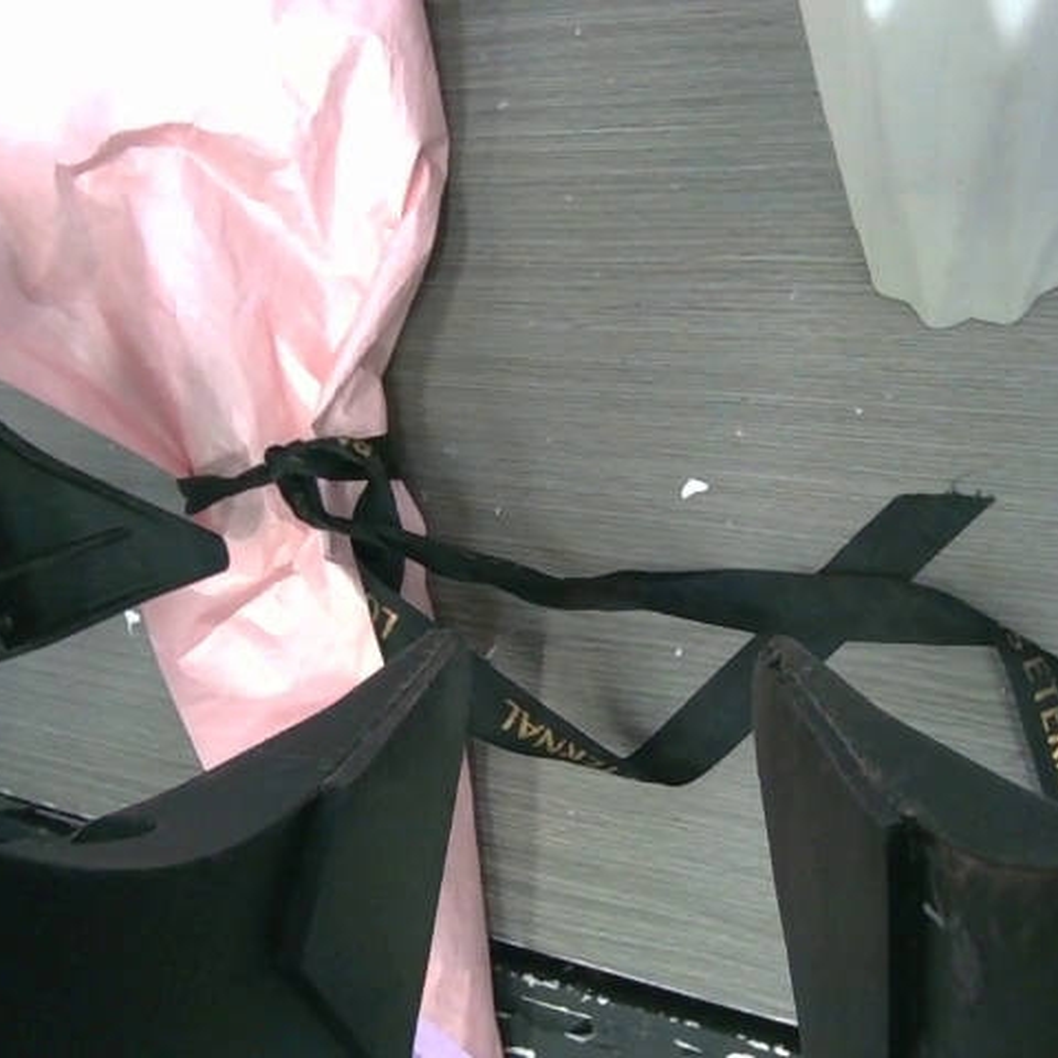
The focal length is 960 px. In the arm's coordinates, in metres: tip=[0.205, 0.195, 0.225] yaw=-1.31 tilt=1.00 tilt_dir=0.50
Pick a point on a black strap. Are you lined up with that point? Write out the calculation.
Black strap: at (851, 605)
Where the gripper would land if lowered straight down: (808, 636)
Offset right in the picture ~ 0.016 m
Offset up in the picture ~ 0.011 m
Picture right, in the arm's axes = (cos(yaw), sin(yaw)) = (cos(-1.31), sin(-1.31)) = (0.258, -0.966)
Picture up, in the arm's axes = (-sin(yaw), cos(yaw)) = (0.966, 0.258)
Move = offset right * picture right + offset up * picture up = 0.016 * (0.258, -0.966) + 0.011 * (0.966, 0.258) = (0.015, -0.013) m
Target = tip + move = (0.205, 0.195) + (0.015, -0.013) = (0.220, 0.182) m
Length of the move = sqrt(0.015**2 + (-0.013)**2) = 0.01985 m
Lined up (within 0.02 m)? 0.01985 < 0.02, so yes
